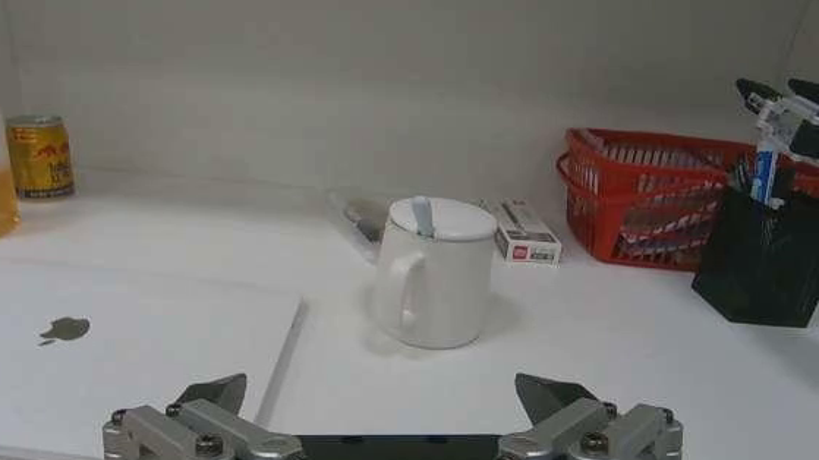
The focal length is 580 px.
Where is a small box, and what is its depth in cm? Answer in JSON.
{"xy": [525, 235], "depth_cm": 62.5}
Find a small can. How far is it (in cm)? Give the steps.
Pixel: (37, 157)
Edge pixels: (35, 117), (45, 198)
Apparent size = sqrt((45 - 35)^2 + (198 - 117)^2) = 82 px
Real size: about 9.2 cm
Distance = focal length * real size / apparent size = 580 * 9.2 / 82 = 65.1 cm
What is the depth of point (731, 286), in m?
0.525
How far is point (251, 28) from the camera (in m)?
0.712
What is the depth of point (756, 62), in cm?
68.7
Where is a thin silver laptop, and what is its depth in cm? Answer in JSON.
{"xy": [73, 349], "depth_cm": 39.3}
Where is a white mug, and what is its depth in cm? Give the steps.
Pixel: (438, 274)
Edge pixels: (421, 348), (446, 198)
Apparent size = sqrt((446 - 421)^2 + (348 - 198)^2) = 152 px
Real size: about 12.1 cm
Distance = focal length * real size / apparent size = 580 * 12.1 / 152 = 46.2 cm
